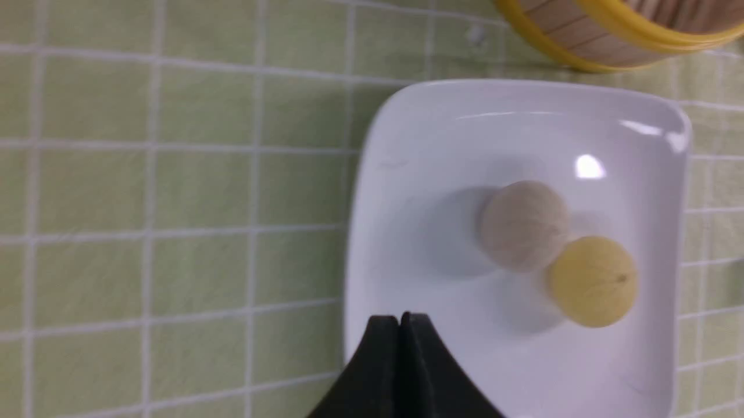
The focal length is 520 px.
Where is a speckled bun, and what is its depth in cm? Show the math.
Pixel: (525, 212)
Opposite edges: (495, 261), (553, 191)
Size in the image = √((553 − 495)² + (261 − 191)²) = 91 px
True size ≈ 5.3 cm
Distance = focal length × true size ÷ size in the image = 520 × 5.3 ÷ 91 = 30.3 cm
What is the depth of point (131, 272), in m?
0.250
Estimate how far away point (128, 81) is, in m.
0.248
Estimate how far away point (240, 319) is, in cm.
26.9
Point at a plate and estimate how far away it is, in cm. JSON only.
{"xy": [468, 135], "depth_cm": 30.6}
